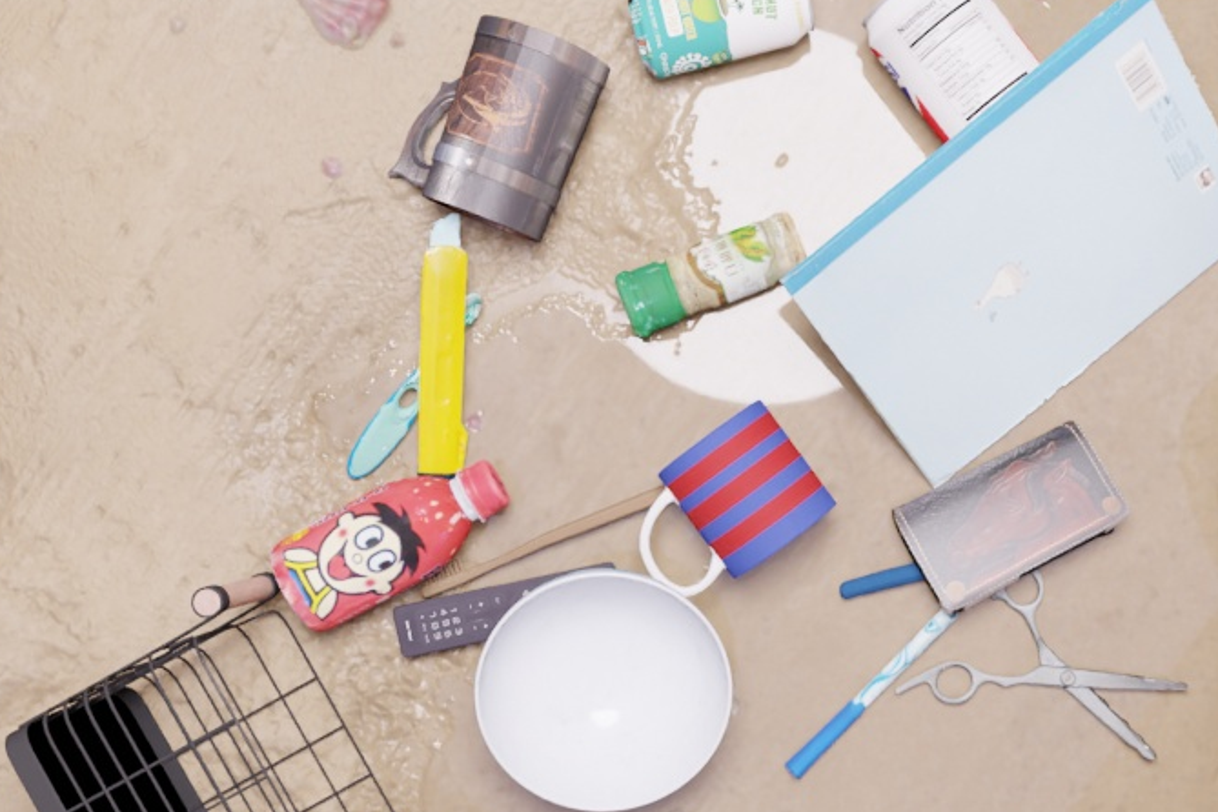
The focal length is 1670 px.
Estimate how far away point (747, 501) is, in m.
0.932
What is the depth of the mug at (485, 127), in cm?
97.4
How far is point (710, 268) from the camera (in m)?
0.962
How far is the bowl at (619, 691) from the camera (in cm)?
97.0
